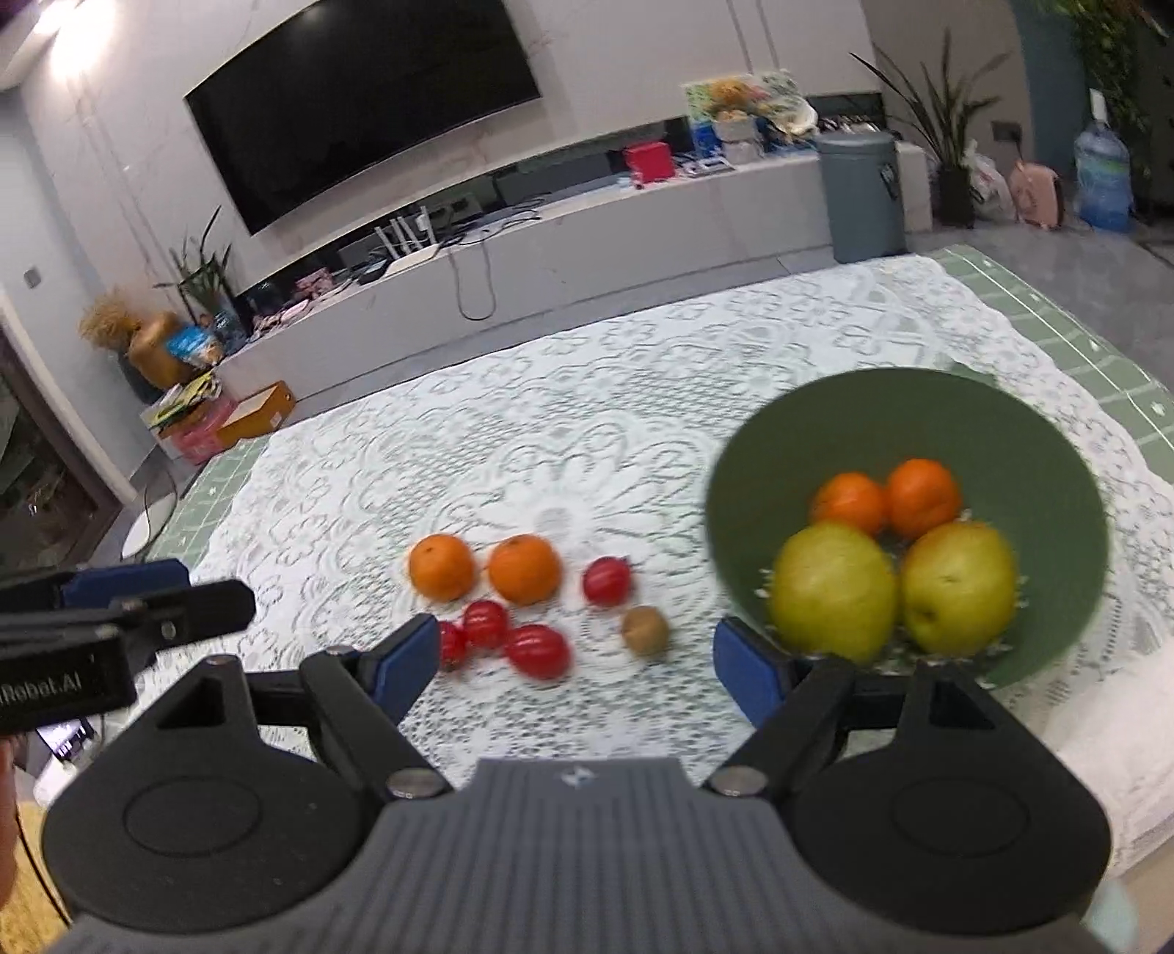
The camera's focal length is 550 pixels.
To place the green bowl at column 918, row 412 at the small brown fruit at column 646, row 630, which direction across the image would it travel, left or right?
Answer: Left
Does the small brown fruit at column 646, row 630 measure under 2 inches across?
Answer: Yes
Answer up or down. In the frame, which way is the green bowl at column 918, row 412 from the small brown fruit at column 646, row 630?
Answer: Up
